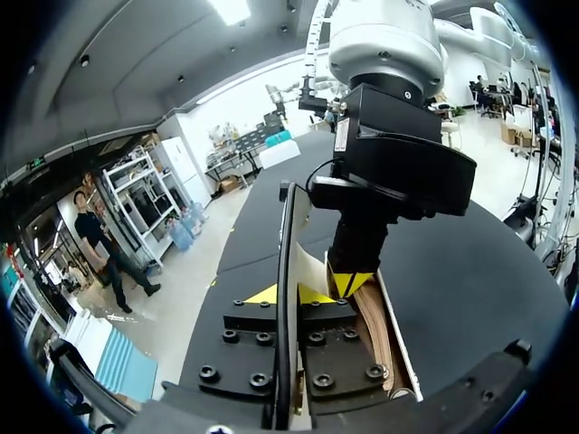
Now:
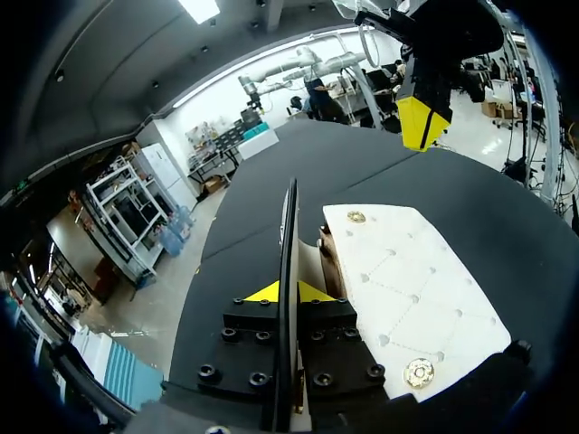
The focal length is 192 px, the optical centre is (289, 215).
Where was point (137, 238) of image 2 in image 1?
[148, 228]
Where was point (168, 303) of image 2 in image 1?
[172, 296]
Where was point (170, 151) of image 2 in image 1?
[190, 146]
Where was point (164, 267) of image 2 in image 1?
[171, 259]
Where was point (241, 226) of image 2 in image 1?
[258, 243]
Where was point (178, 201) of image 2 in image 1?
[193, 196]
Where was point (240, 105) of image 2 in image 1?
[264, 108]
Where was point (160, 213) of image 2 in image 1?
[173, 207]
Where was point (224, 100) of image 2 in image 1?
[248, 102]
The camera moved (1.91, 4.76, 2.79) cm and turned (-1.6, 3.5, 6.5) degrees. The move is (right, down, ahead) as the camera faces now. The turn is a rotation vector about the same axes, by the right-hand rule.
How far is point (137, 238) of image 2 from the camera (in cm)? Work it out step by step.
Same point in image 1: (148, 228)
Lens distortion: too large to triangulate
Depth by eye ≈ 251.2 cm
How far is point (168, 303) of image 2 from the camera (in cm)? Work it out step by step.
Same point in image 1: (172, 296)
Lens distortion: too large to triangulate
Depth by eye ≈ 174.5 cm
